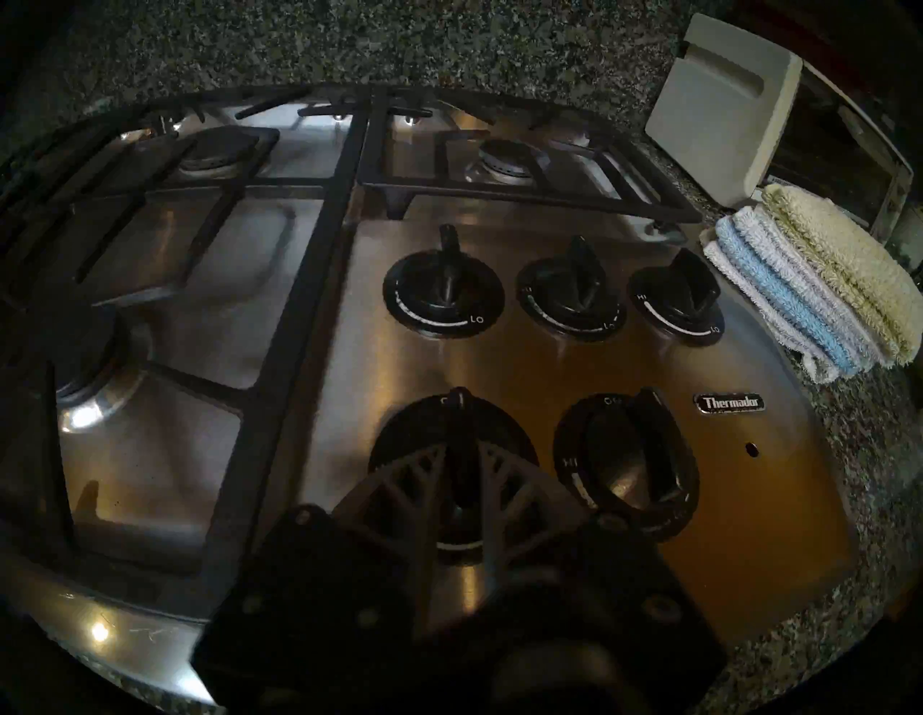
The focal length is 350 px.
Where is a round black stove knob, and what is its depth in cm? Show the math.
Location: (565, 294)
Opposite edges: (535, 320), (606, 278)
Apparent span = sqrt((606 - 535)**2 + (320 - 278)**2) = 82 px
Actual span ~ 4.2 cm
Depth = focal length * actual span / apparent span = 350 * 4.2 / 82 = 17.9 cm
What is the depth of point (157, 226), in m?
0.189
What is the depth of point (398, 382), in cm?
16.1
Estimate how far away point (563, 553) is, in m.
0.068
